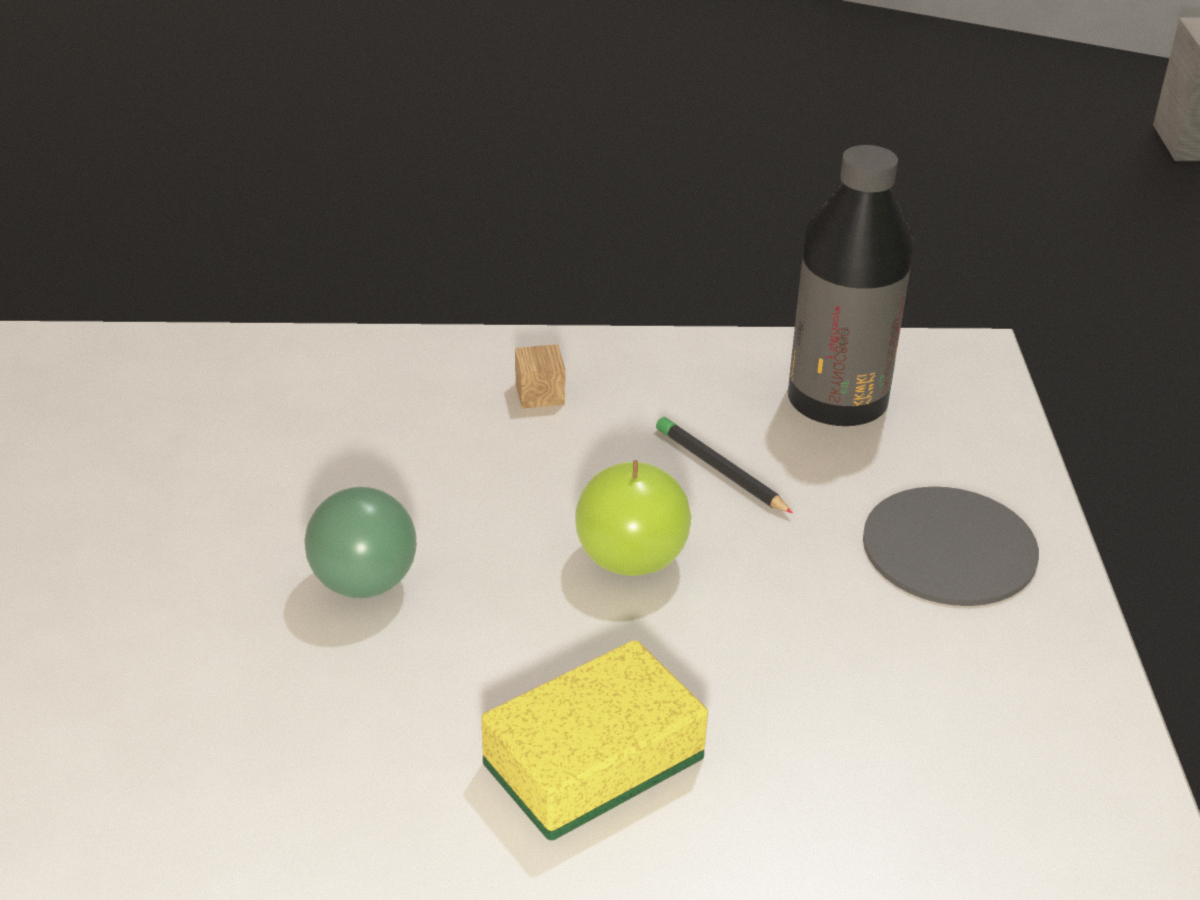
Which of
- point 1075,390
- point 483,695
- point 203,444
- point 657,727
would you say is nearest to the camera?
point 657,727

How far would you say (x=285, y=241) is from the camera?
252.6 cm

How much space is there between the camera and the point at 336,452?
0.956 m

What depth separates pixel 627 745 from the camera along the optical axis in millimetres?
739

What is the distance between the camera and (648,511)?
0.843 m

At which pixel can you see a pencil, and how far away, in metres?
[721, 464], 0.943 metres

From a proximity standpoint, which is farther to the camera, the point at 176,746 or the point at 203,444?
the point at 203,444

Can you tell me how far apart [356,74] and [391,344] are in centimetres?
206.1

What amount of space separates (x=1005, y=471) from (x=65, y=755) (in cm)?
52.9

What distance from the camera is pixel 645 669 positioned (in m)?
0.777

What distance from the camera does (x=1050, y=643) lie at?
845 mm

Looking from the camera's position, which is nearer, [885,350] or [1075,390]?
[885,350]

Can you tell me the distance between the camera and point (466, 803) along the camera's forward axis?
2.475ft

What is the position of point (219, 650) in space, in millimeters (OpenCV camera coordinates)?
(-189, 99, 828)

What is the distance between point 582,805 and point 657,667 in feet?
0.254

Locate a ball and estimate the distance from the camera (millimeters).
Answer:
(360, 542), 823 millimeters

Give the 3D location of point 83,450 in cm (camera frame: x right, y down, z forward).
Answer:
(-29.5, 0.0, 95.2)

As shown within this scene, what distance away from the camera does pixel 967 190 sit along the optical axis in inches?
106.32

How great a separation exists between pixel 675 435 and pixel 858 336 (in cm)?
11.9
